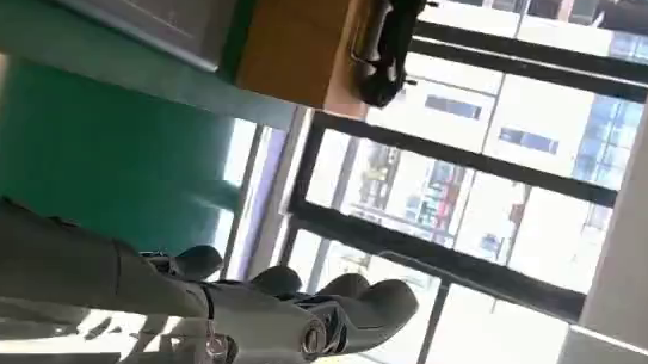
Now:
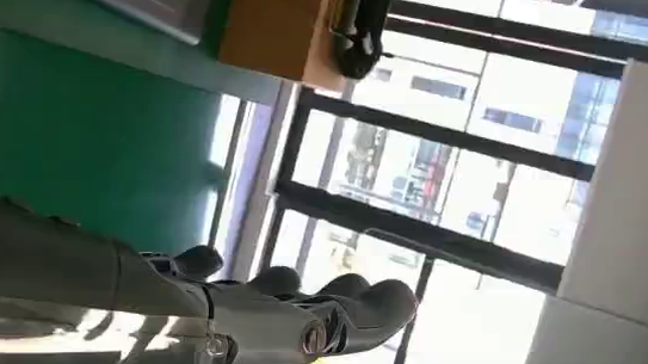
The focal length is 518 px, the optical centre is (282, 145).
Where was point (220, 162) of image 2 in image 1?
[234, 182]
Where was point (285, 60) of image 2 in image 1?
[306, 86]
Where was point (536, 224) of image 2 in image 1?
[552, 248]
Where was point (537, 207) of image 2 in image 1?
[553, 229]
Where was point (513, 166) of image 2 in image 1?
[529, 187]
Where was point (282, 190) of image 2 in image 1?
[295, 210]
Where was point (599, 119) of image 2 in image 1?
[619, 142]
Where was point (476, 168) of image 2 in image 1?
[491, 189]
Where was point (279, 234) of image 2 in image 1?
[292, 253]
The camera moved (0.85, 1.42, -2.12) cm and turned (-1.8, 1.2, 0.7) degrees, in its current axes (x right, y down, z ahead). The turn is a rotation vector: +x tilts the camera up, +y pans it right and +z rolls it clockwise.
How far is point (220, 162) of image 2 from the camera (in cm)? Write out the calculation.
Same point in image 1: (234, 182)
Lens distortion: small
Without the rotation = (234, 182) rotated by (1.8, -1.2, -0.7) degrees = (223, 166)
Shift in y = 166 - 162 = 4 px, too small to triangulate
Depth by eye ≈ 80.7 cm
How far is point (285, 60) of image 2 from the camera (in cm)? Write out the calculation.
Same point in image 1: (306, 86)
Lens distortion: small
Without the rotation = (306, 86) rotated by (1.8, -1.2, -0.7) degrees = (294, 69)
Shift in x = 294 - 285 = 9 px, too small to triangulate
Depth by eye ≈ 61.4 cm
